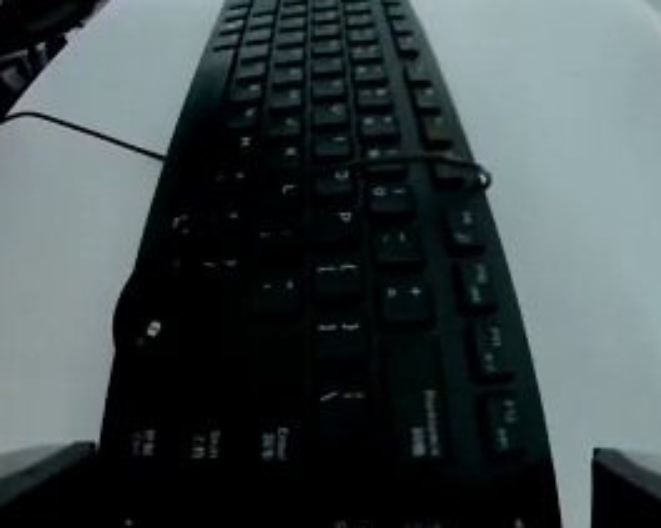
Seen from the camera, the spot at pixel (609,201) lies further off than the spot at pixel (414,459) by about 2.6 in.
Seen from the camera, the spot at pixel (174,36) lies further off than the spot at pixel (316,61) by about 2.9 in.
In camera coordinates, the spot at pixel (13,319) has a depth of 5.1 in.
